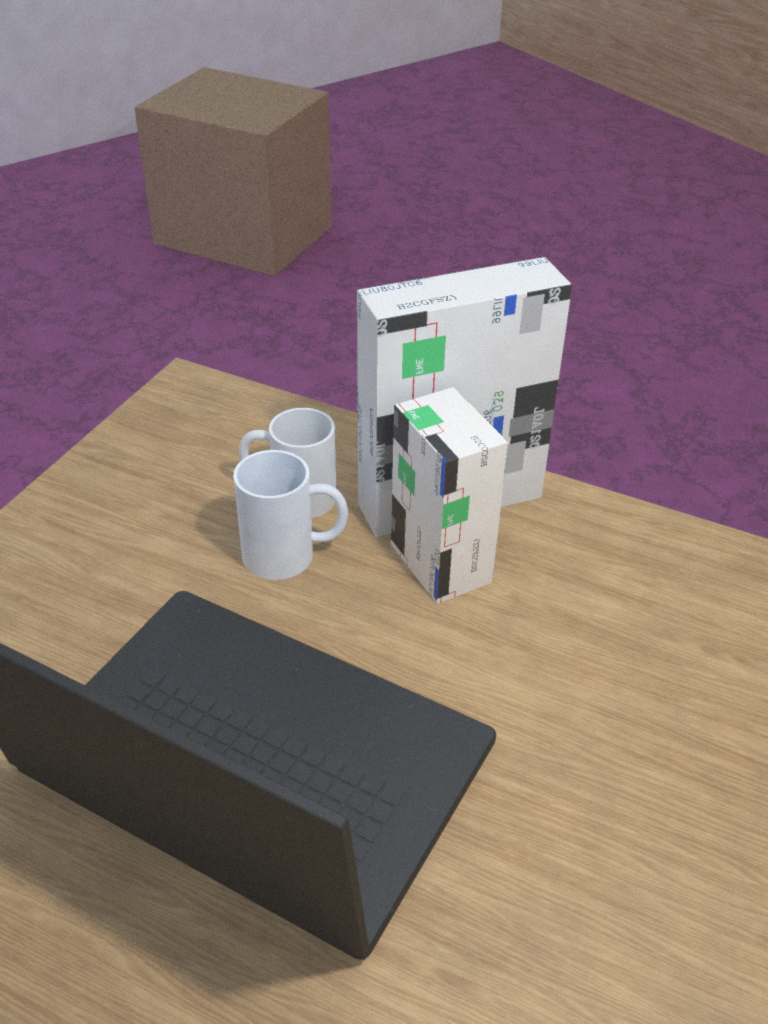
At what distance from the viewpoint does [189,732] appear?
36.64 inches

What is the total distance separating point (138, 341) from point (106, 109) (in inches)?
56.49

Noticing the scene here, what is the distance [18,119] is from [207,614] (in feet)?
10.989

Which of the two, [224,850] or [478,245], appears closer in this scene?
[224,850]

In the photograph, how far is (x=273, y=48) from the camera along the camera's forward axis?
4266 millimetres

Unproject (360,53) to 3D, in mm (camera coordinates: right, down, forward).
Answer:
(-98, -1918, 4521)

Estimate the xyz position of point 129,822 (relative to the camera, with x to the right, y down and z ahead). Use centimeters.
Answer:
(-20.0, 24.4, 84.8)

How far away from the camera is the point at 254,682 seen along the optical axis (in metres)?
0.973

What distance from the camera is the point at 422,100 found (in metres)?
4.384

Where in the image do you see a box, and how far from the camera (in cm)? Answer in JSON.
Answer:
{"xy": [468, 352], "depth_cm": 101.9}

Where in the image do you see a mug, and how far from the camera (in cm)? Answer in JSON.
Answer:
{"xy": [280, 517], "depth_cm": 103.3}

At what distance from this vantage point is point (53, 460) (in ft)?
8.631

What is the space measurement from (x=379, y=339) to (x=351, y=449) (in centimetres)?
28.7

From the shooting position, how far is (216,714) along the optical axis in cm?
94.4

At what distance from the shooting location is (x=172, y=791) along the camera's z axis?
2.424 feet

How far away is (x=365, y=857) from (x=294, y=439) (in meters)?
0.480

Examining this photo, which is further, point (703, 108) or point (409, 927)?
point (703, 108)

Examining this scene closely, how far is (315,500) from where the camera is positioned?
44.99 inches

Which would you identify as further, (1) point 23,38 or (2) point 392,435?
(1) point 23,38
